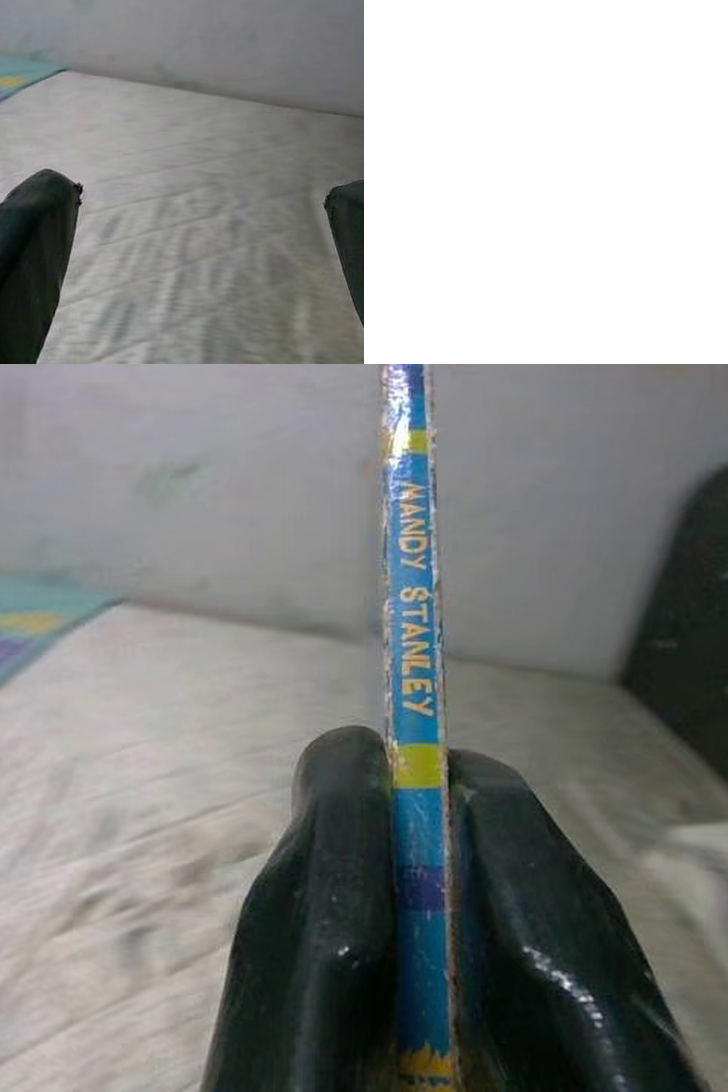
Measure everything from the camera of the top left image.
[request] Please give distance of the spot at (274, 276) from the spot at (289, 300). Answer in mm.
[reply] About 49 mm.
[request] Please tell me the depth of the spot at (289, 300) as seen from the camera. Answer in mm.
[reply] About 588 mm.
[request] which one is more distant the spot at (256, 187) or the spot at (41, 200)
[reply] The spot at (256, 187).
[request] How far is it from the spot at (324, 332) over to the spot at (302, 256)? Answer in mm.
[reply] About 151 mm.
